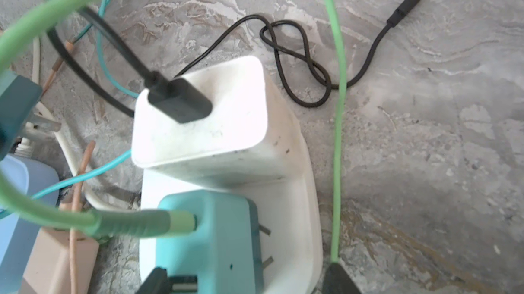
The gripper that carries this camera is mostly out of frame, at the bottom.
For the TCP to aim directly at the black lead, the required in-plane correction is 2.1 inches right and 1.1 inches up.
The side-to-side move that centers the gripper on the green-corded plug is 0.3 inches left.
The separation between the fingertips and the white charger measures 2.1 inches.
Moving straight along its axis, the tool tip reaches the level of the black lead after 4.3 inches.
